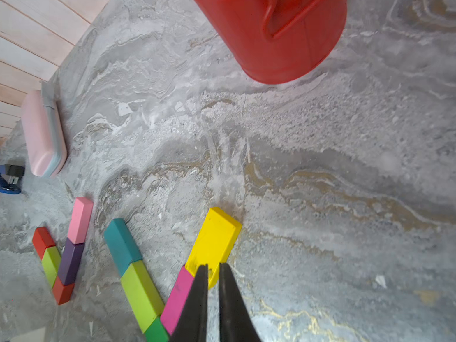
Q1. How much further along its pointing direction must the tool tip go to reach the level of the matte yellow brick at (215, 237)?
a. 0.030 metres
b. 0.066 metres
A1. b

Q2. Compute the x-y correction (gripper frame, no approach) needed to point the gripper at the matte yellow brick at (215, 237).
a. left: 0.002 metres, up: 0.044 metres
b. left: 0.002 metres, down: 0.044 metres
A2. b

